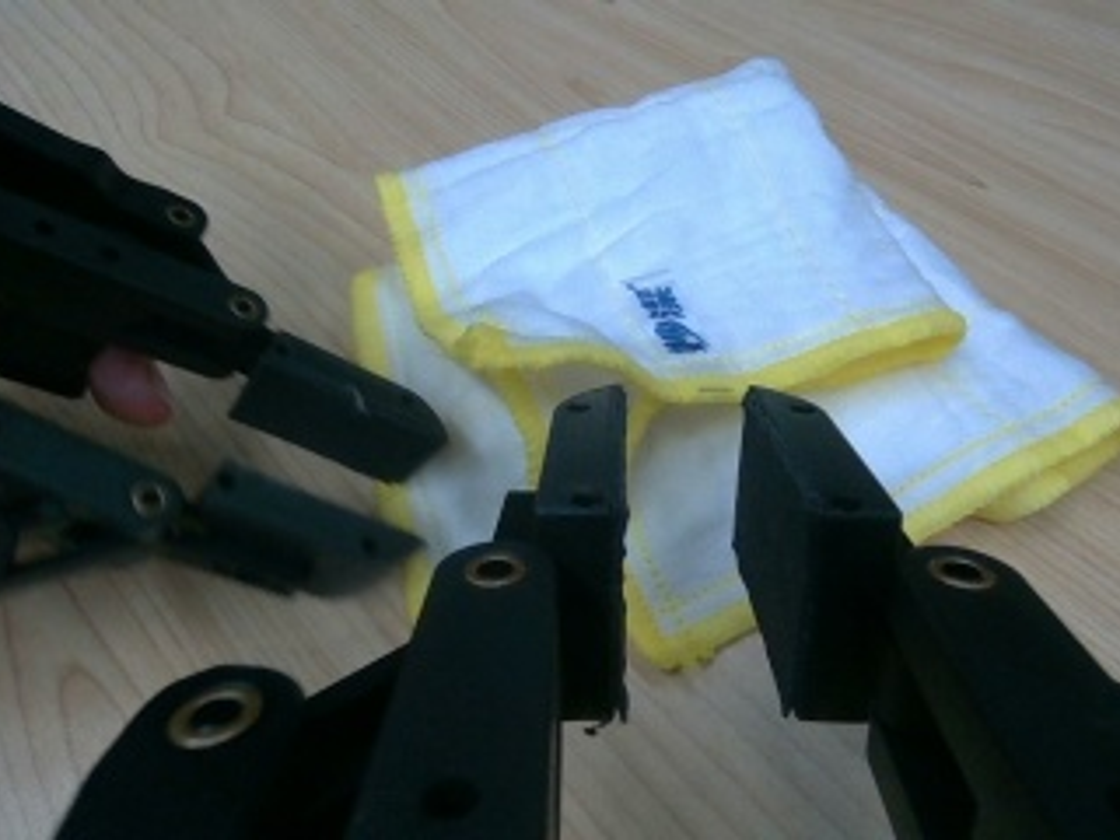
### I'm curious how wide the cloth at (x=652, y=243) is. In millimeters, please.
Looks like 109 millimeters.

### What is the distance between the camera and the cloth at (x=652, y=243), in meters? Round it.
0.18 meters or so.

